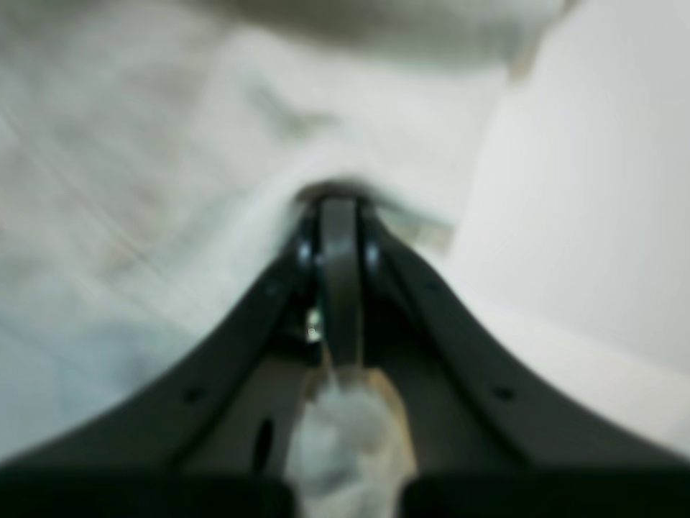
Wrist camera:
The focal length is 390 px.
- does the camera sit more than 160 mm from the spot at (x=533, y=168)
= no
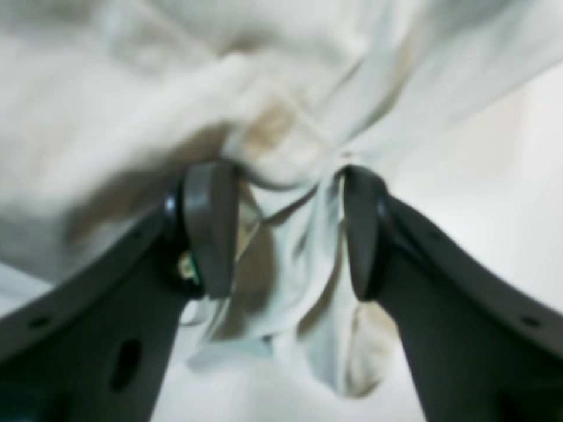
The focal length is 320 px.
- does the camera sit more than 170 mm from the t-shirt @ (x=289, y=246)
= no
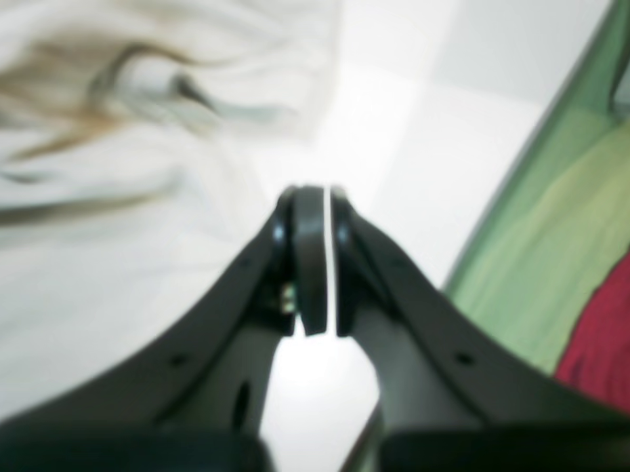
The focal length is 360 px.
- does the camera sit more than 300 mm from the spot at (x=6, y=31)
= no
